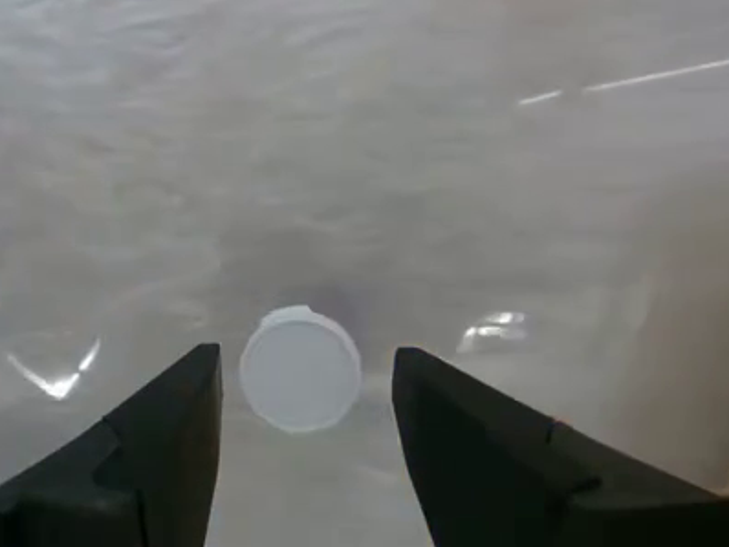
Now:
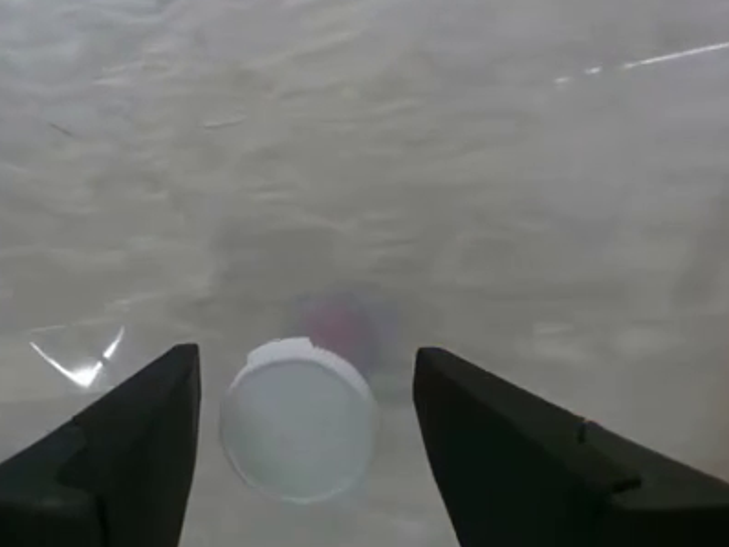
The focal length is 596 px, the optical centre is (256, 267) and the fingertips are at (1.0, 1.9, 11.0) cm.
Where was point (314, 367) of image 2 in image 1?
[312, 327]
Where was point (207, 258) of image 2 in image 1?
[213, 254]
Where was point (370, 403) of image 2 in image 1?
[356, 361]
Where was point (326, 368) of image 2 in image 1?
[323, 327]
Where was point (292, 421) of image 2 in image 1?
[294, 370]
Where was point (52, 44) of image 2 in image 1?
[83, 71]
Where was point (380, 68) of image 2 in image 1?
[362, 95]
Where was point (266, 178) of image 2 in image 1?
[263, 186]
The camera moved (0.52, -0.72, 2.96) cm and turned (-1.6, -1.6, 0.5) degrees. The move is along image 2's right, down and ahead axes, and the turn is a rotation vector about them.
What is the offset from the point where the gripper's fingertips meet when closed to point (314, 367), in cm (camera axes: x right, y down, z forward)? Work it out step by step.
Same point in image 1: (312, 327)
Lens distortion: small
With the camera's turn undone = (312, 327) rotated by (1.6, 1.6, -0.5) degrees = (329, 310)
Disparity in y = 310 − 367 = -57 px
Pixels from centre = 310 − 267 = 43 px
Depth = (focal length × move down − pixels from centre × move ahead) / disparity = (596 × (-0.72) − 43 × 2.96) / (-57) = (-429.12 − 127.28) / (-57) = -556.4 / (-57) = 9.8 cm
Right of the camera = (x − centre x) × depth / focal length = (314 − 256) × 9.8 / 596 = 1.0 cm
Down from the camera = (y − centre y) × depth / focal length = (367 − 267) × 9.8 / 596 = 1.6 cm
From the fingertips = (right, down, depth) − fingertips = (1.0, 1.6, 9.8) − (1.0, 1.9, 11.0) = (0.0, -0.3, -1.2) cm
If I closed now, would that point be between the fingertips? yes
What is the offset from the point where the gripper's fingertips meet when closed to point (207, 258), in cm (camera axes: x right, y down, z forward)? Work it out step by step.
Same point in image 1: (213, 254)
Lens distortion: small
With the camera's turn undone = (213, 254) rotated by (1.6, 1.6, -0.5) degrees = (229, 238)
Disparity in x = 229 − 207 = 22 px
Pixels from centre = 229 − 256 = -27 px
Depth = (focal length × move right − pixels from centre × move ahead) / disparity = (596 × 0.52 − (-27) × 2.96) / 22 = (309.92 − (-79.92)) / 22 = 389.84 / 22 = 17.7 cm
Right of the camera = (x − centre x) × depth / focal length = (207 − 256) × 17.7 / 596 = -1.5 cm
Down from the camera = (y − centre y) × depth / focal length = (258 − 267) × 17.7 / 596 = -0.3 cm
From the fingertips = (right, down, depth) − fingertips = (-1.5, -0.3, 17.7) − (1.0, 1.9, 11.0) = (-2.5, -2.2, 6.7) cm
If I closed now, would that point be between the fingertips? no
